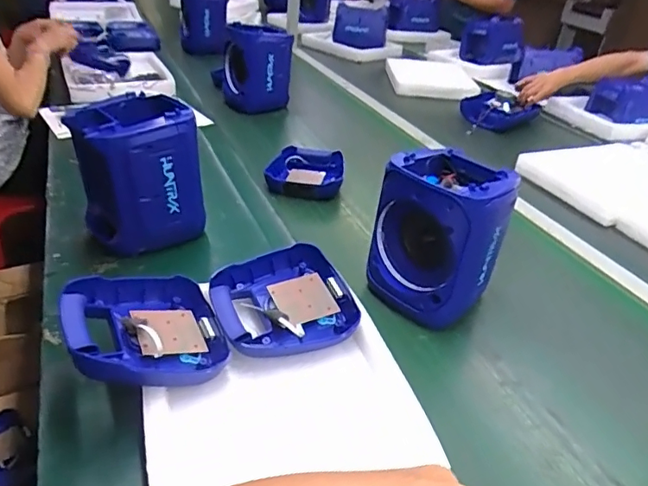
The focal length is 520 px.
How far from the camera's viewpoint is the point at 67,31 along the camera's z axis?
1574 millimetres

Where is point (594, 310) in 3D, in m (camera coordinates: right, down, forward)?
(0.437, 0.109, 0.834)

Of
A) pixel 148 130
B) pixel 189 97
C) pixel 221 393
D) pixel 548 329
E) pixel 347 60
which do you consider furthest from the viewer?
pixel 347 60

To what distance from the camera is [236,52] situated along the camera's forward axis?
1435 mm

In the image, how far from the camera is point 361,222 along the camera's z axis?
1061mm

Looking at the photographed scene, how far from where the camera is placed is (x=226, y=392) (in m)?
0.621

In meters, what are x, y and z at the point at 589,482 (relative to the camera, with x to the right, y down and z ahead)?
(0.295, 0.266, 0.574)

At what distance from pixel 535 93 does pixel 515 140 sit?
0.163 metres

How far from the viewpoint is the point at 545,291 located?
0.861 m

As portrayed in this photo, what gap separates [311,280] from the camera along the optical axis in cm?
72.4

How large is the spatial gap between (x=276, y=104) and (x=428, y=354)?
104.3 centimetres

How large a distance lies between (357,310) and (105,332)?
0.315 metres

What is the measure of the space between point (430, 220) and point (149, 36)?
60.25 inches

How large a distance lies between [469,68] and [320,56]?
2.320ft

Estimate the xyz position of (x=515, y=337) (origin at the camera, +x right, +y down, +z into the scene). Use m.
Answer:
(0.325, 0.160, 0.877)

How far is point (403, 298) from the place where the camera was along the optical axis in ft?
2.574

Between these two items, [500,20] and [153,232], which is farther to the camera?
[500,20]

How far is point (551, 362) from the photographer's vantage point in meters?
0.859

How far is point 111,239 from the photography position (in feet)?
2.969

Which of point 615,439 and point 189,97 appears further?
point 189,97

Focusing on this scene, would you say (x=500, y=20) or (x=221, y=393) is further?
(x=500, y=20)

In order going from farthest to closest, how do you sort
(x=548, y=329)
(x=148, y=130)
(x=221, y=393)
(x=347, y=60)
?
1. (x=347, y=60)
2. (x=548, y=329)
3. (x=148, y=130)
4. (x=221, y=393)

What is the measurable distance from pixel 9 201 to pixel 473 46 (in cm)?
199.6
